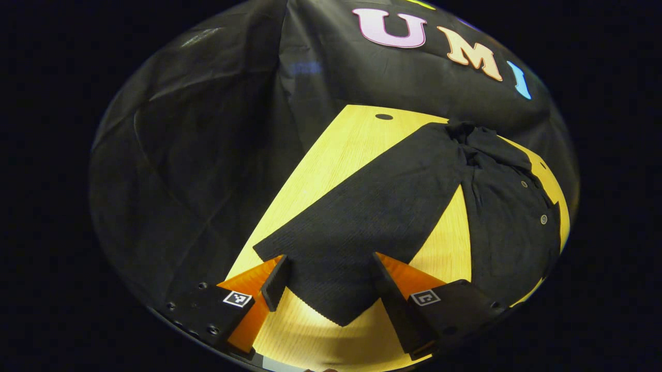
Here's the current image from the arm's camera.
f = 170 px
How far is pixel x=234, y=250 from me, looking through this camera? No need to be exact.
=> 16 in
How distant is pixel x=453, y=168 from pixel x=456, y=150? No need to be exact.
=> 3 in
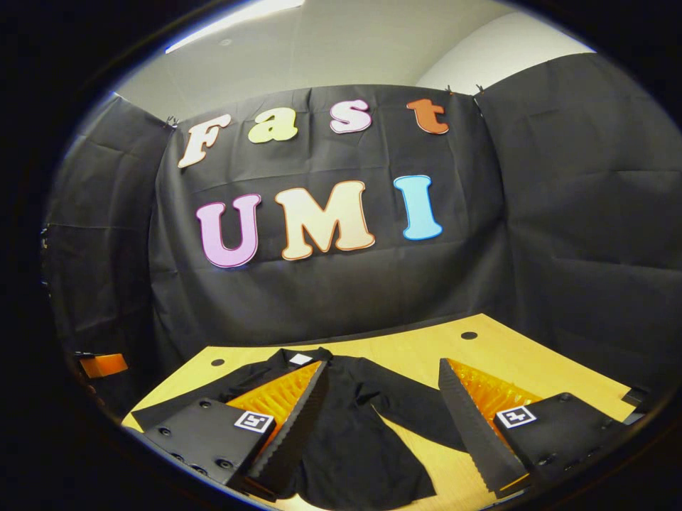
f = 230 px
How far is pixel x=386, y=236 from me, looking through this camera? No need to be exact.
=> 34 in
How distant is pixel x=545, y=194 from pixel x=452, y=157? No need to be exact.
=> 17 in
